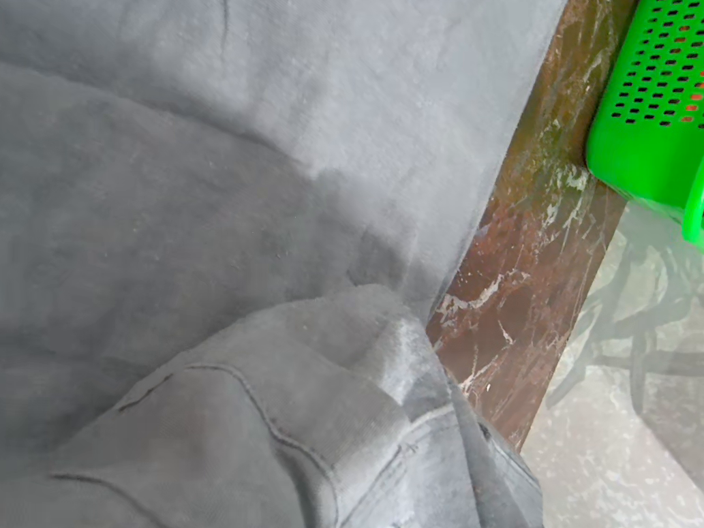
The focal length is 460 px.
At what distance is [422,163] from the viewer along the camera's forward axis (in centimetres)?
23.8

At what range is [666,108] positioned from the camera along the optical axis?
0.369 meters

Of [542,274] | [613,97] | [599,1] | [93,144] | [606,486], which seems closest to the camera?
[93,144]

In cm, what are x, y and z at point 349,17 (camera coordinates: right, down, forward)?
(-0.2, -8.3, 17.5)

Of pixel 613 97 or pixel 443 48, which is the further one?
pixel 613 97

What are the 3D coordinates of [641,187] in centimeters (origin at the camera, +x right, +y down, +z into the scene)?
(22.8, -5.5, 39.5)

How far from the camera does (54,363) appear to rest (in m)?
0.135

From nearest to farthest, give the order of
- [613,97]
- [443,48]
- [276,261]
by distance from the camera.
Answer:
[276,261] → [443,48] → [613,97]

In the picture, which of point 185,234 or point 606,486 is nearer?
point 185,234

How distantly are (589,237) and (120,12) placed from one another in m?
0.514

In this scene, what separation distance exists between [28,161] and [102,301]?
0.044 metres

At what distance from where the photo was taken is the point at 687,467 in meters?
0.555

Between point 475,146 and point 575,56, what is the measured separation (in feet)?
0.466

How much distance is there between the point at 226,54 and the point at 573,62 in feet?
0.989

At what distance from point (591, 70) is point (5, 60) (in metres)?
0.397

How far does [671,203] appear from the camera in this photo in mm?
379

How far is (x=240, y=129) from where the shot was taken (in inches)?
6.12

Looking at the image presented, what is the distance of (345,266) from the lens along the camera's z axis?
21.6cm

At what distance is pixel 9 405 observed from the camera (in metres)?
0.128

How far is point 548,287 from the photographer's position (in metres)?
0.482

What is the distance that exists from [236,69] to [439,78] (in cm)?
11.4

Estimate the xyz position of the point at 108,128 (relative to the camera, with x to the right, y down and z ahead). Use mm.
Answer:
(-70, -36, 127)

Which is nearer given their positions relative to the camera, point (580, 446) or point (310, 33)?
point (310, 33)
